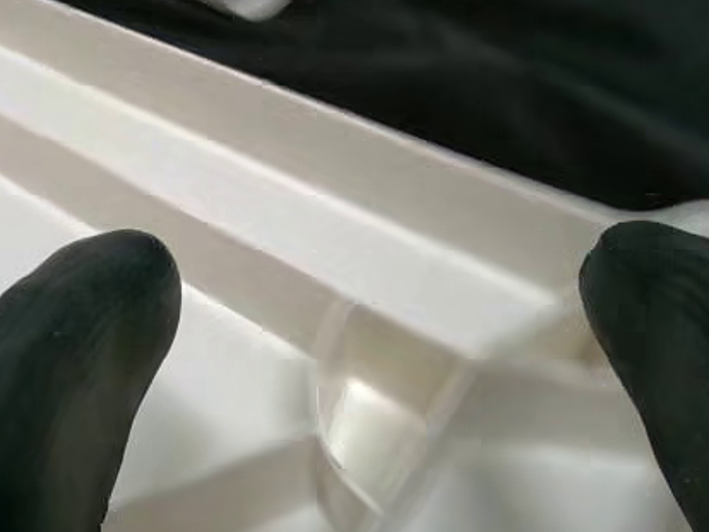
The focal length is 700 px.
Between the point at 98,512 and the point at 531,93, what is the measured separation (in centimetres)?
20.1

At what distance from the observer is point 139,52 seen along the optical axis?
0.685ft

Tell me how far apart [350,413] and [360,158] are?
0.230 ft

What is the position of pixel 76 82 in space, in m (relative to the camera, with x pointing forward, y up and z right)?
(0.233, 0.063, -0.096)

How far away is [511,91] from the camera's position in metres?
0.23

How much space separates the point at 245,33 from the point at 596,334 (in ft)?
0.63

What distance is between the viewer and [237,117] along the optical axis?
0.20 m

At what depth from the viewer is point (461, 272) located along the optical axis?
180 mm

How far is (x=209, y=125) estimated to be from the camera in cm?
21.3

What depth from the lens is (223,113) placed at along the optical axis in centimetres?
20.7

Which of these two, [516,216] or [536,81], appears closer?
[516,216]

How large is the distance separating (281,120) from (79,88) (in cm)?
8.3

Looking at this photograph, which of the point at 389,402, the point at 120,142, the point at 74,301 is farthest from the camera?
the point at 120,142

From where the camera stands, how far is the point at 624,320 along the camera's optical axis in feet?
0.30

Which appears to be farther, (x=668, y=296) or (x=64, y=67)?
(x=64, y=67)

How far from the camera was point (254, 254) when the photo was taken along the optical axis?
0.16 meters

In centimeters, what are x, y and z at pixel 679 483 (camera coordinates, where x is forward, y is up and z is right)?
(8.2, -2.5, 3.7)

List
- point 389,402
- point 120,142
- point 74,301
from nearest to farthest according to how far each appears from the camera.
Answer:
point 74,301
point 389,402
point 120,142

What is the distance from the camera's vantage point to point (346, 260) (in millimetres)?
183

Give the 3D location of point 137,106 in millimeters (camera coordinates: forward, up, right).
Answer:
(224, 53, -72)

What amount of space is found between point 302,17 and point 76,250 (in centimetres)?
20.0

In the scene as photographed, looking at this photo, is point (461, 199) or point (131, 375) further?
point (461, 199)

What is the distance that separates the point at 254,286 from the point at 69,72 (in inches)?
4.76
